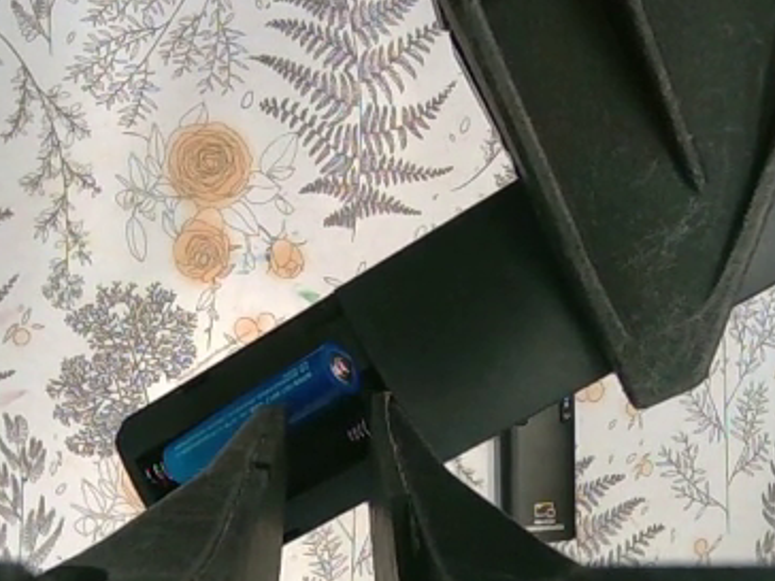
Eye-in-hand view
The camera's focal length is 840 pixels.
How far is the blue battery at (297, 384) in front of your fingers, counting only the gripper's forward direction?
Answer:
The blue battery at (297, 384) is 0.7 cm ahead.
